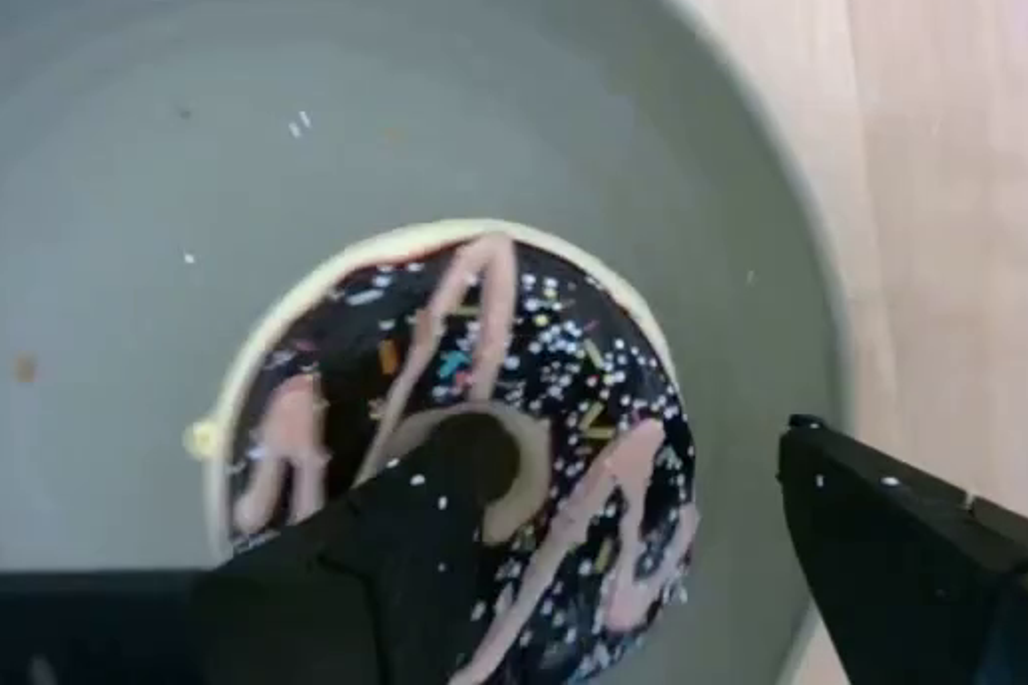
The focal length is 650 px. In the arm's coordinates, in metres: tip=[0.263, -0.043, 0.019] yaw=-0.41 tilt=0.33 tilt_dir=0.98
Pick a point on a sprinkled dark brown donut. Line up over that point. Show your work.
Sprinkled dark brown donut: at (469, 427)
Going straight down, the gripper lands at: (632, 438)
Gap right in the image ≈ -0.027 m
Gap up in the image ≈ 0.004 m
Image right, in the arm's axes = (cos(yaw), sin(yaw)) = (cos(-0.41), sin(-0.41)) = (0.917, -0.399)
Image up, in the arm's axes = (-sin(yaw), cos(yaw)) = (0.399, 0.917)
Move = gap right · image right + gap up · image up = -0.027 · (0.917, -0.399) + 0.004 · (0.399, 0.917) = (-0.023, 0.014) m
Target = tip + move = (0.263, -0.043) + (-0.023, 0.014) = (0.240, -0.029) m
Length of the move = √((-0.023)² + 0.014²) = 0.027 m
Lined up before the move (within 0.02 m)? 0.027 ≥ 0.02, so no
